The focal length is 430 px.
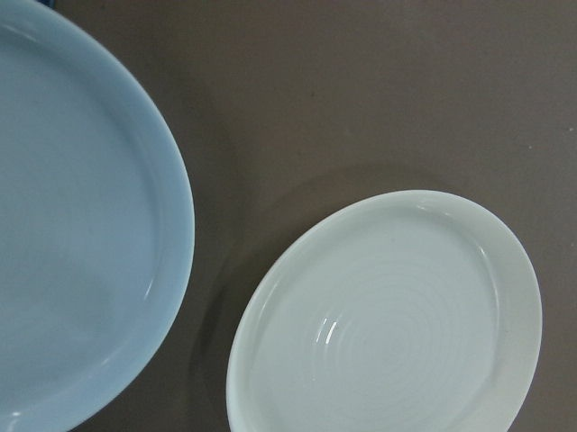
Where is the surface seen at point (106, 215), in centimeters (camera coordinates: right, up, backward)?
(-7.2, 0.3, -16.9)

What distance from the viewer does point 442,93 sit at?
0.709 ft

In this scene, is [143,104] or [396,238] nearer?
[143,104]

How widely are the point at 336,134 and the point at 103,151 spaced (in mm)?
103

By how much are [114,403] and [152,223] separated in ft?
0.280

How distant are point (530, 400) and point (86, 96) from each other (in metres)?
0.300

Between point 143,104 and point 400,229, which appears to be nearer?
point 143,104

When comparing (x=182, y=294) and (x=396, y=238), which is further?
(x=396, y=238)

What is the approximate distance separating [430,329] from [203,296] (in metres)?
0.126

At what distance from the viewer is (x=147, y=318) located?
17.2cm

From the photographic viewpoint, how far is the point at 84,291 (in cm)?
17.1

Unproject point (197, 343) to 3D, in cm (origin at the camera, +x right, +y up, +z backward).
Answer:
(-4.2, -5.5, -19.7)

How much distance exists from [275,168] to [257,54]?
0.050 metres

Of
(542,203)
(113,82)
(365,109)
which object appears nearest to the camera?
(113,82)

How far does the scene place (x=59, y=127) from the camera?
15.9cm

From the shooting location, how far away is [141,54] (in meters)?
0.172

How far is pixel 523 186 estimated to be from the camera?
0.790 feet

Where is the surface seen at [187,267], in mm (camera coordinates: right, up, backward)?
(-40, -17, -168)

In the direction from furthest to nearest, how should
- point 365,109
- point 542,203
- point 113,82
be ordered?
point 542,203
point 365,109
point 113,82

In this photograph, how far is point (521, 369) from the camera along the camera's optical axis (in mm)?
253

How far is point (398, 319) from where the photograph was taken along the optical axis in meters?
0.226

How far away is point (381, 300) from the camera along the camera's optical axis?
0.723 feet

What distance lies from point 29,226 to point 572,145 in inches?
11.13
